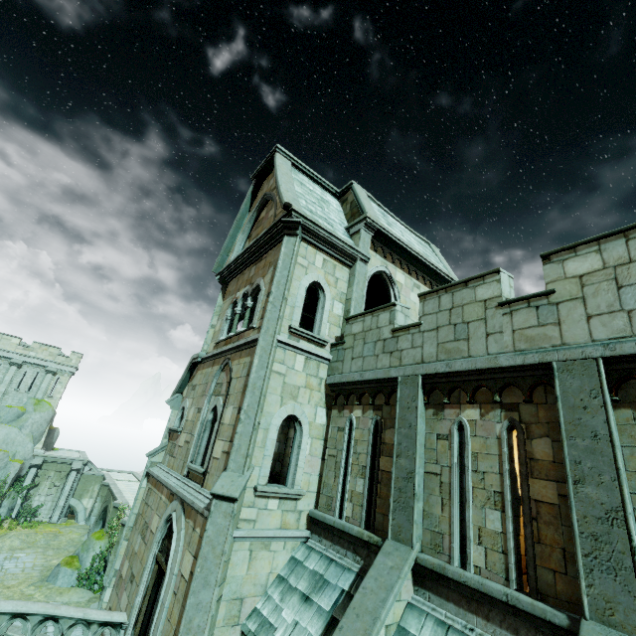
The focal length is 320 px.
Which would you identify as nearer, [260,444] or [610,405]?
[610,405]

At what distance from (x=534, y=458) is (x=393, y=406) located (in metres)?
3.14

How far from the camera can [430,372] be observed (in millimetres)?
7074

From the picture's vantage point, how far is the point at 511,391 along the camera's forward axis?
587 cm

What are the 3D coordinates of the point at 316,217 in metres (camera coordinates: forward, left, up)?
(11.54, 0.05, 3.66)

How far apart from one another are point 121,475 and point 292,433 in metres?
33.6

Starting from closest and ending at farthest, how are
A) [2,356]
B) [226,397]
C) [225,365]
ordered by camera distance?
[226,397] → [225,365] → [2,356]

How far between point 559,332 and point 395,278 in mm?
8344

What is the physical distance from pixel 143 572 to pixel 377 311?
34.0ft

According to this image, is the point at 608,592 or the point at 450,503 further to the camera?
the point at 450,503

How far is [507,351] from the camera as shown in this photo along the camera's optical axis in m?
5.98

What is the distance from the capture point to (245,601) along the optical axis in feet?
23.9

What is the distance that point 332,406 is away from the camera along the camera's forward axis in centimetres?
967

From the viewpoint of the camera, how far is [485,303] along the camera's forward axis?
667 centimetres

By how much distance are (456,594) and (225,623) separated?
16.6 ft

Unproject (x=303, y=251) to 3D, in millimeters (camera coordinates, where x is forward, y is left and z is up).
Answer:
(10688, 484, 2221)

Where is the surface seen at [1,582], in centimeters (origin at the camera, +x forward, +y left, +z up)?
(2078, 2068, -1731)

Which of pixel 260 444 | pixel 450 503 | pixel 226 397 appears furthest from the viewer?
pixel 226 397

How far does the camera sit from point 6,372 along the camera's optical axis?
33344 millimetres

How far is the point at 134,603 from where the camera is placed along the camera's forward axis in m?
9.10

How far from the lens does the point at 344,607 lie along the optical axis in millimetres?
6285

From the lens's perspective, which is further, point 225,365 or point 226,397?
point 225,365

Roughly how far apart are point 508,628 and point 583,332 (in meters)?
4.62
